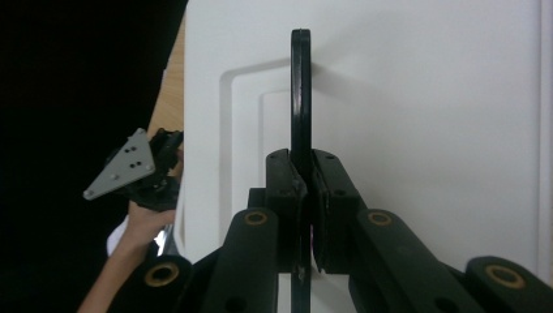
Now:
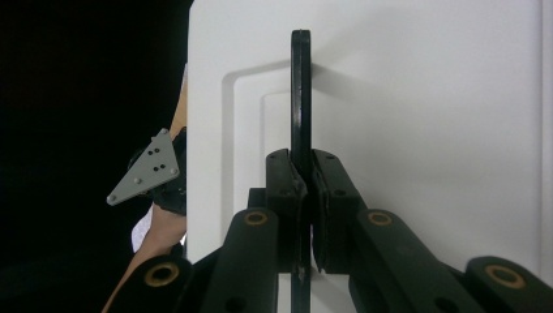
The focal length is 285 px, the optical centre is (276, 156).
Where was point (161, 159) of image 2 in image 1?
[137, 157]
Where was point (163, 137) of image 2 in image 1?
[140, 136]
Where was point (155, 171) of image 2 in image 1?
[132, 168]
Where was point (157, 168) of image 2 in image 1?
[133, 165]
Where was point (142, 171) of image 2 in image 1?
[119, 168]
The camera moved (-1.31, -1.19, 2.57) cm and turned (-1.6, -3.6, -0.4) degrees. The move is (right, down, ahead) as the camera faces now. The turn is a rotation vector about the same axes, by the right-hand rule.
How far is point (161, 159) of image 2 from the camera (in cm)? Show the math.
In image 1: (137, 157)
Lens distortion: small
Corrected for the turn = (137, 157) rotated by (1.6, 3.6, 0.4) degrees = (159, 148)
Disparity in y = 148 - 159 = -11 px
Pixels from centre = 148 - 156 = -8 px
Depth = (focal length * move down - pixels from centre * move ahead) / disparity = (285 * (-1.19) - (-8) * 2.57) / (-11) = (-339.15 - (-20.56)) / (-11) = -318.59 / (-11) = 29.0 cm
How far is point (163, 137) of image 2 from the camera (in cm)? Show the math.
In image 1: (140, 136)
Lens distortion: small
Corrected for the turn = (140, 136) rotated by (1.6, 3.6, 0.4) degrees = (161, 128)
Disparity in y = 128 - 137 = -9 px, too small to triangulate
Estimated depth: about 30.6 cm
